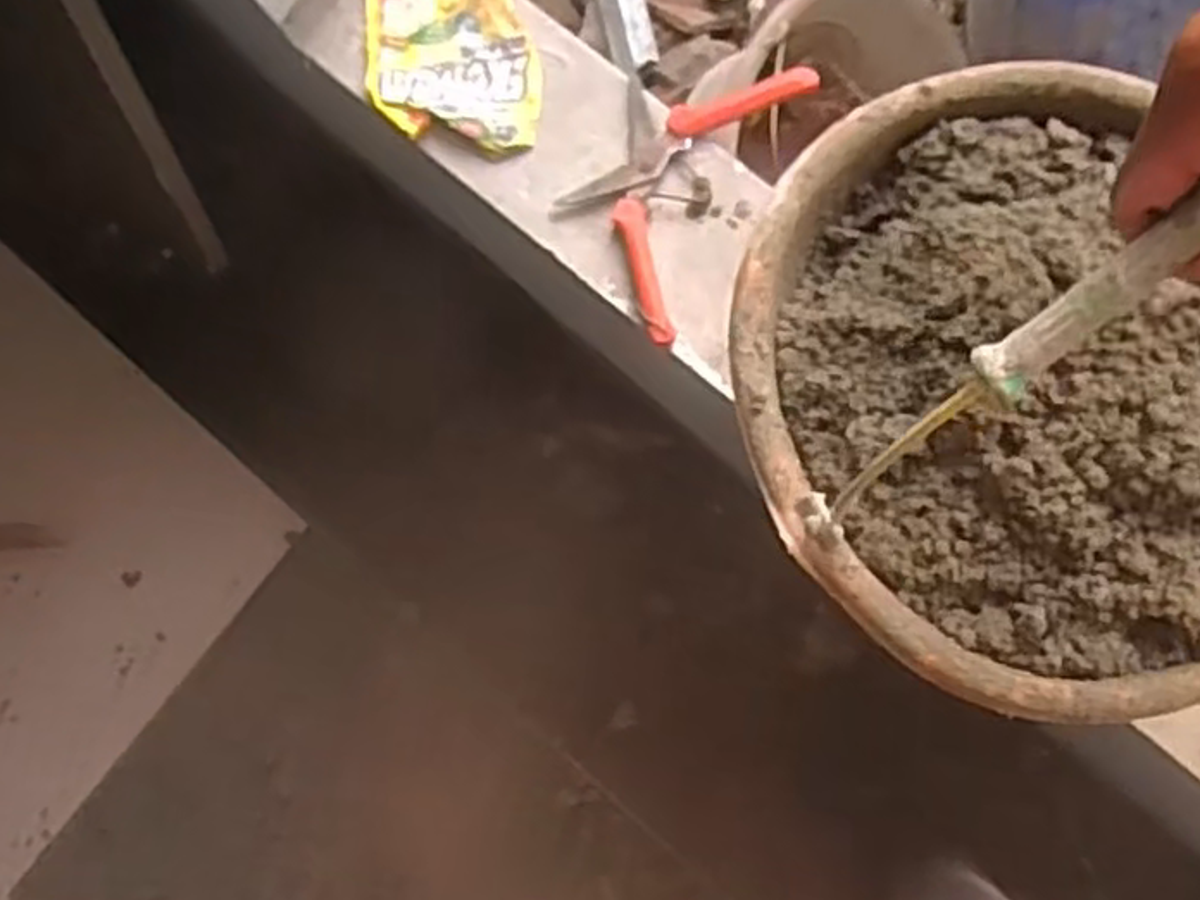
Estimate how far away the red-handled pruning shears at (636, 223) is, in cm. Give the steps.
Edge pixels: (813, 67), (655, 345)
True size parallel to the image plane ≈ 20.6 cm
Size in the image = √((813 - 655)² + (345 - 67)²) = 320 px
Focal length ≈ 1100 px
Distance = focal length · true size / size in the image = 1100 · 20.6 / 320 = 70.8 cm
